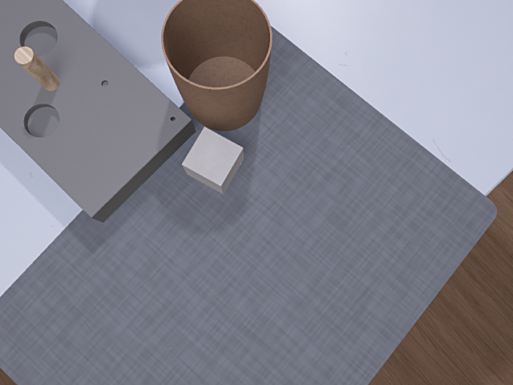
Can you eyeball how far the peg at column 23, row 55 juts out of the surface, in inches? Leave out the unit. 1.9
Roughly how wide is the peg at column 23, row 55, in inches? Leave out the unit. 0.5
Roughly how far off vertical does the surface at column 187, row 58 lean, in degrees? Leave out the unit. 3
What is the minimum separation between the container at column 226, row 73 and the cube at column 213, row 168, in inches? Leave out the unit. 0.3
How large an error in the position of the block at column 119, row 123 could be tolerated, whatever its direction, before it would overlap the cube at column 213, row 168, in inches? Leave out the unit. 0.5
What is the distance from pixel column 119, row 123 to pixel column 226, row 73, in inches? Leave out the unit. 4.2
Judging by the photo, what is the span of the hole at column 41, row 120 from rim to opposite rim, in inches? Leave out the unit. 1.2
